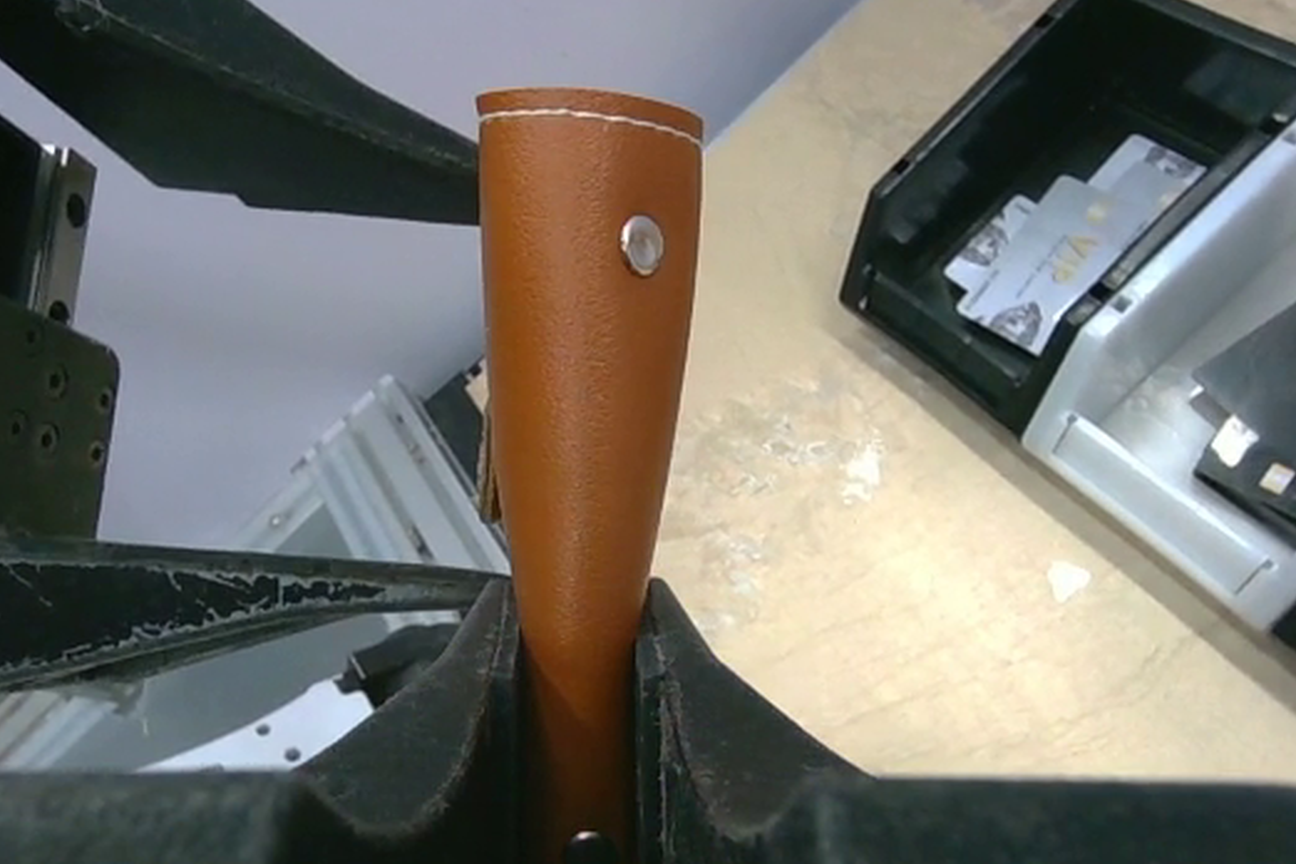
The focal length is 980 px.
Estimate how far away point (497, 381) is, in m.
0.114
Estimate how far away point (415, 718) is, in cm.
9.3
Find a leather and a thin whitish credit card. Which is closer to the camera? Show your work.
Leather: at (584, 333), depth ≈ 10.7 cm
Thin whitish credit card: at (1081, 224), depth ≈ 47.1 cm
Depths: 10.7 < 47.1
Closer: leather
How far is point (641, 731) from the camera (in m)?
0.100
